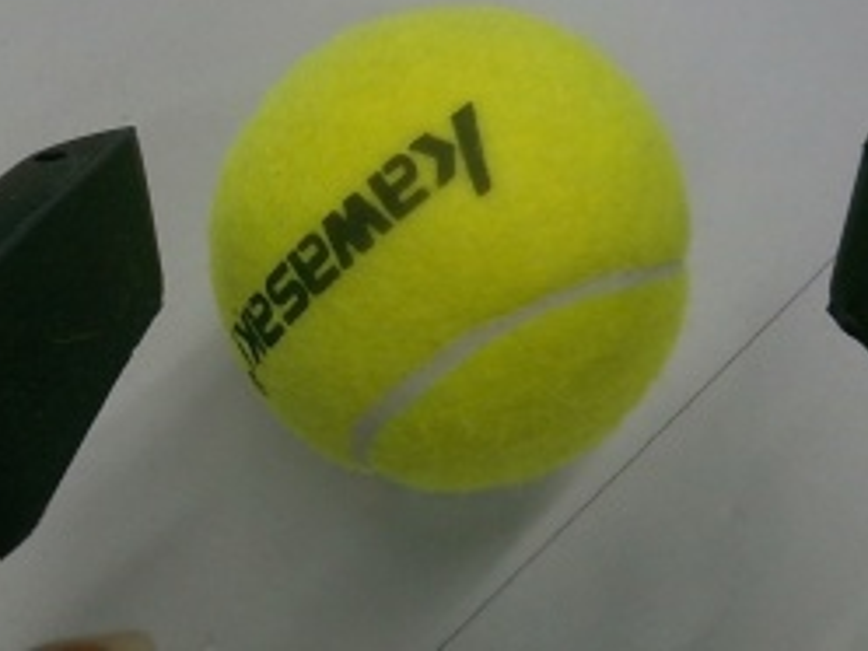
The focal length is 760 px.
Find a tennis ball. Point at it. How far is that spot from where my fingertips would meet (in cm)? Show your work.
Where the fingertips would meet: pixel (481, 198), depth ≈ 10.8 cm
Tennis ball: pixel (453, 246), depth ≈ 7.6 cm
Ahead = object depth - fingertip depth = 7.6 - 10.8 = -3.2 cm
Right of the fingertips ≈ -0.4 cm
Down from the fingertips ≈ 0.6 cm
Straight-line distance = √(ahead² + right² + down²) = √((-3.2)² + (-0.4)² + 0.6²) = 3.3 cm
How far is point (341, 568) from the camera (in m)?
0.124
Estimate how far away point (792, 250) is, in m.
0.150
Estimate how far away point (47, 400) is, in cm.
7.2
